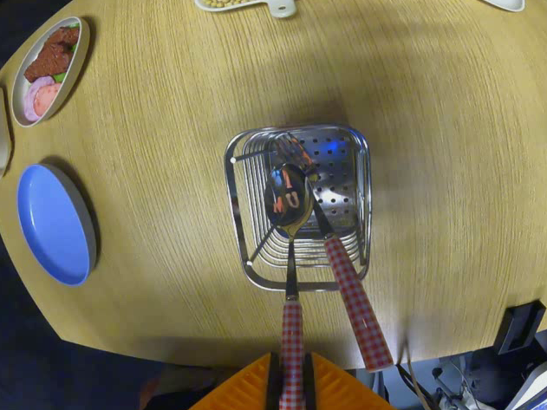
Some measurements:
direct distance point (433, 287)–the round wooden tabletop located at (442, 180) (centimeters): 12.5
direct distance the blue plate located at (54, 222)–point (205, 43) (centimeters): 35.8
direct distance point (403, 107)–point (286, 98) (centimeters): 9.9
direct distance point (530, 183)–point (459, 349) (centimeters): 24.6
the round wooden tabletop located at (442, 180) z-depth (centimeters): 21.7
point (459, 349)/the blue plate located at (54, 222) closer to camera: point (459, 349)
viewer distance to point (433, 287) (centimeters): 24.4
